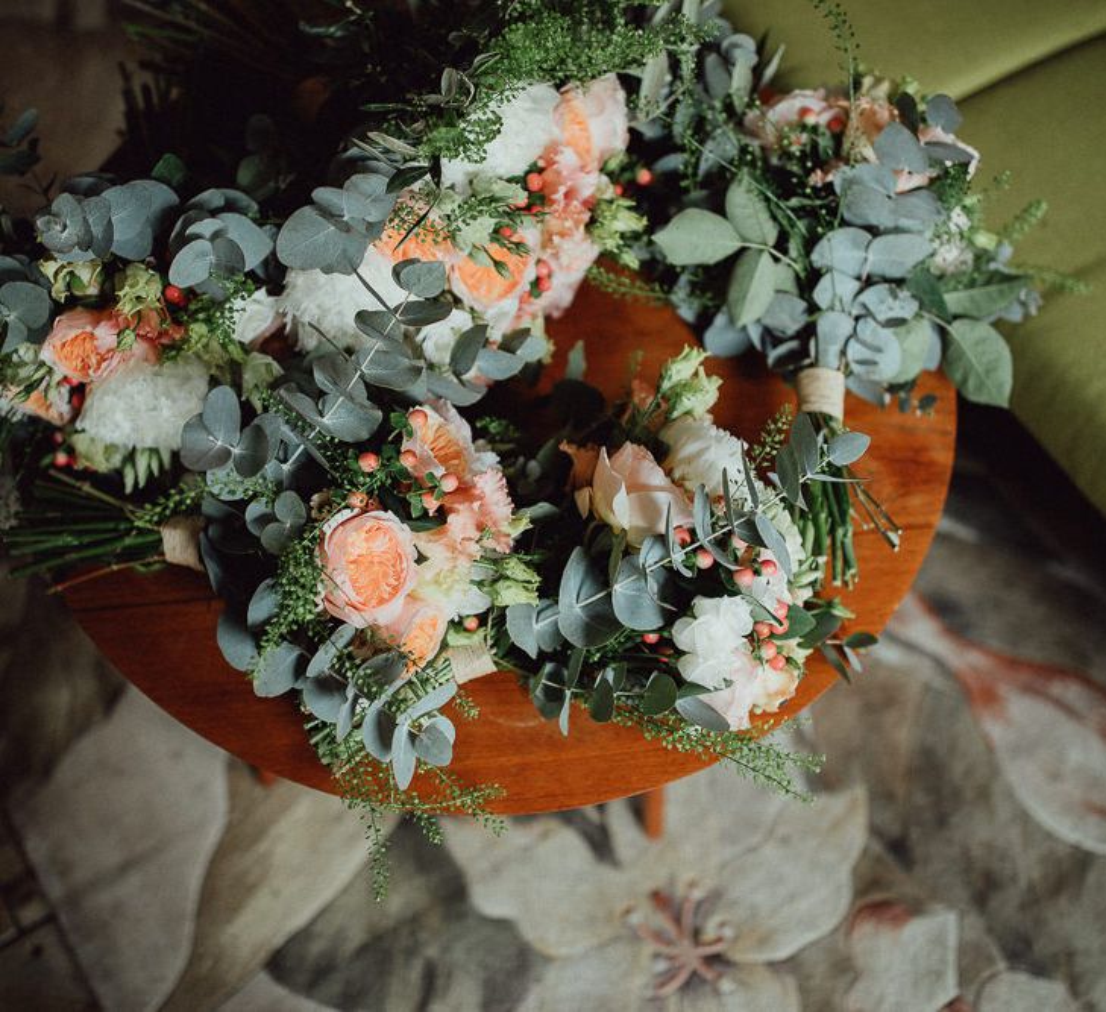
**Camera distance of the blush pink rose at pixel (366, 566) (centimetres)? Answer in a sentence.**
Seen from the camera, the blush pink rose at pixel (366, 566) lies at a depth of 93.1 cm.

**How far would I have to move to get from the blush pink rose at pixel (366, 566) to the eucalyptus leaf at pixel (584, 603) in a straight line (centimetres)? Answer in a sentence.**
The blush pink rose at pixel (366, 566) and the eucalyptus leaf at pixel (584, 603) sit about 15.1 cm from each other.

**Check whether the distance from the camera to the spot at (166, 735) is below 200 cm.**
Yes.

**Give me the range from the camera to the eucalyptus leaf at pixel (584, 603). In centimetres, please. Answer in a sentence.**
The eucalyptus leaf at pixel (584, 603) appears at a camera distance of 98.4 cm.

**What's the camera depth reading for the round wooden table (centimetres)? Answer in a sentence.**
Seen from the camera, the round wooden table lies at a depth of 107.0 cm.

**Where along the depth axis is the spot at (372, 267), counting from the camera (centimetres)? Answer in a sentence.**
The depth of the spot at (372, 267) is 101.2 cm.

